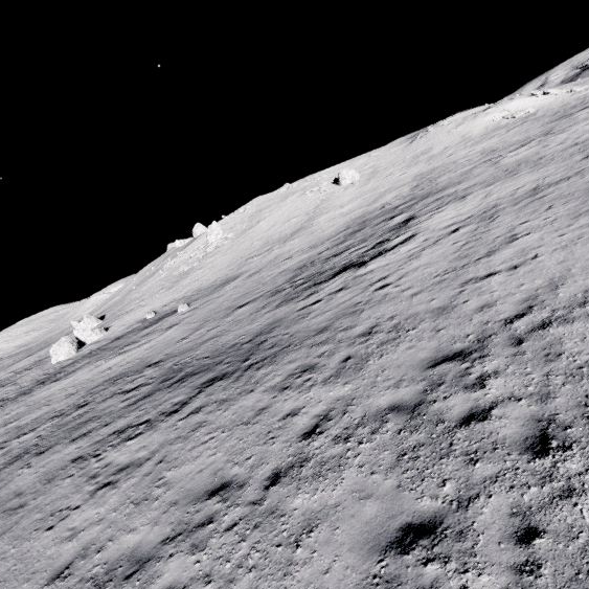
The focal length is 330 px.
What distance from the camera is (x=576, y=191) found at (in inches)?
554

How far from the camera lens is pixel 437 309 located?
1004 centimetres

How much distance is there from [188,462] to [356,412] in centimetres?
442

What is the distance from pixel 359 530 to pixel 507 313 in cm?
622

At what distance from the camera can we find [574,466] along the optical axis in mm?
4482

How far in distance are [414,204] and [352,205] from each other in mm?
14270

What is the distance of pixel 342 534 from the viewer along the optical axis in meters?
4.96

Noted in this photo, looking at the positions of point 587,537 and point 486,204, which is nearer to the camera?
point 587,537

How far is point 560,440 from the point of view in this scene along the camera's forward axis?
192 inches

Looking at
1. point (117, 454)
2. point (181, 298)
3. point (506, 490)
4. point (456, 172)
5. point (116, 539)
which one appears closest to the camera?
point (506, 490)

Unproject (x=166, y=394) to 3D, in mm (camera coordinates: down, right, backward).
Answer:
(4031, -5139, -13309)

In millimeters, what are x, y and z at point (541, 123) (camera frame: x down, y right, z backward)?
(-17443, 25197, -34893)

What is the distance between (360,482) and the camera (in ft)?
18.5

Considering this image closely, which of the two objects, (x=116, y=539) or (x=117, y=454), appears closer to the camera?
(x=116, y=539)

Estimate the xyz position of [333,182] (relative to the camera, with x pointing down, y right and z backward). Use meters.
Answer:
(-18.33, 6.25, -54.96)

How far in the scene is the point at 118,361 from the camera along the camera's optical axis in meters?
23.7

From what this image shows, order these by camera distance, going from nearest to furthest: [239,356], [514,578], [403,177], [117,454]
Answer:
[514,578] → [117,454] → [239,356] → [403,177]

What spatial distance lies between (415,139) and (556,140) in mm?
32871

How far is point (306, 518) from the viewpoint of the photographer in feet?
17.9

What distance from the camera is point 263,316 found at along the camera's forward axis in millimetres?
17559

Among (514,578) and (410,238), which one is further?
(410,238)

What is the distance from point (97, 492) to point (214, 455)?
375 cm

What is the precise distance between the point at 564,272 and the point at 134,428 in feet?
46.0
